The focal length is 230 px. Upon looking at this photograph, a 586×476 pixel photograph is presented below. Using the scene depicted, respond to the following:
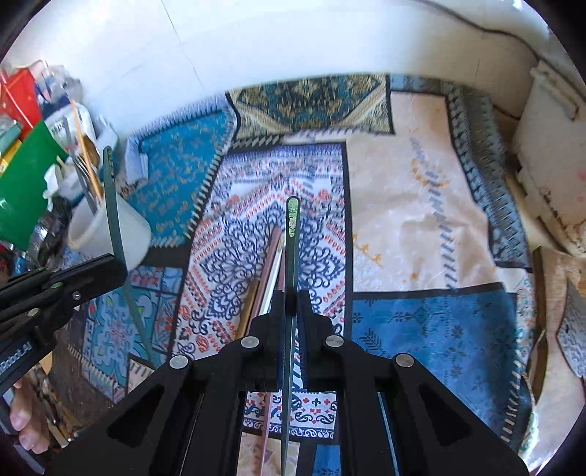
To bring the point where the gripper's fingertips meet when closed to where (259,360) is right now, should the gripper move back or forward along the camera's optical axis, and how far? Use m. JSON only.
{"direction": "back", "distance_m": 0.057}

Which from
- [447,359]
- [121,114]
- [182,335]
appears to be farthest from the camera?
[121,114]

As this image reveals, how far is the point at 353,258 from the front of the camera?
19.9 cm

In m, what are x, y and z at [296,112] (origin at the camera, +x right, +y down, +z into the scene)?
(0.015, -0.200, 0.307)

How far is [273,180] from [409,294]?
19.1 centimetres

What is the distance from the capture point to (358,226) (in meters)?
0.211

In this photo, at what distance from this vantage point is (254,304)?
19.4 centimetres

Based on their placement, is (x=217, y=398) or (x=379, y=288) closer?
(x=217, y=398)

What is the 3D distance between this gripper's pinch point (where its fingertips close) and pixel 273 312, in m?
0.034

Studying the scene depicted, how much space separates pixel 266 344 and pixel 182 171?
314mm

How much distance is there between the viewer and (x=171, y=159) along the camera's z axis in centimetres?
33.6

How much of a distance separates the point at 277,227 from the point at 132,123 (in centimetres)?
41.1

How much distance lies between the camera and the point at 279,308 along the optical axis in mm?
100

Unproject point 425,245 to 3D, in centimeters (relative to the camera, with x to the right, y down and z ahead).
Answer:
(13.5, 0.3, 18.9)

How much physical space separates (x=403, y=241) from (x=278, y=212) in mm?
132

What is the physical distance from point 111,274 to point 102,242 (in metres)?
0.136

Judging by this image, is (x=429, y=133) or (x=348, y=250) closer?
(x=348, y=250)

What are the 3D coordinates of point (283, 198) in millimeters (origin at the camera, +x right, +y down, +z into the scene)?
(-3, -49, 248)

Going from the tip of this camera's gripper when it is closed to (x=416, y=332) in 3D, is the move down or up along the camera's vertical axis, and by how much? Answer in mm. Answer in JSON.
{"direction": "down", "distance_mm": 41}

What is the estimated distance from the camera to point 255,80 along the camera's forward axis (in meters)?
0.277

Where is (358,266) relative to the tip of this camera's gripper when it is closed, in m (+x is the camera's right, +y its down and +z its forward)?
(0.063, -0.014, 0.066)

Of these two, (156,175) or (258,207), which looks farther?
(156,175)

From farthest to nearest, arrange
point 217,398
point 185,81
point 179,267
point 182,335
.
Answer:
point 185,81
point 179,267
point 182,335
point 217,398

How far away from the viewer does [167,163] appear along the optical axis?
0.333m

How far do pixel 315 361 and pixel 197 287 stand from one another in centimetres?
17.8

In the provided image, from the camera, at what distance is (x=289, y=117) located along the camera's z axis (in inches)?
12.27

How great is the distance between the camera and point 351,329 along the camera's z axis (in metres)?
0.174
